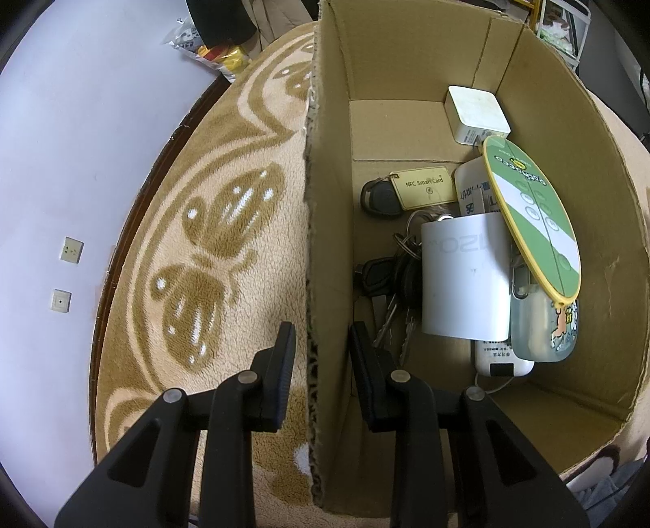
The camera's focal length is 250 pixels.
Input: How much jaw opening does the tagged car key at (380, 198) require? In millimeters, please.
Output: Somewhere near 25mm.
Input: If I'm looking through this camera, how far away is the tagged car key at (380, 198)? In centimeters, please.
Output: It's about 16cm away.
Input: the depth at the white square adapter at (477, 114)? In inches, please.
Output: 5in.
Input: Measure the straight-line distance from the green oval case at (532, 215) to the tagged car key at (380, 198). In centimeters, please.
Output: Looks like 10cm.
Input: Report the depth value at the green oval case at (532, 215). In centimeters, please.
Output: 8cm or so.
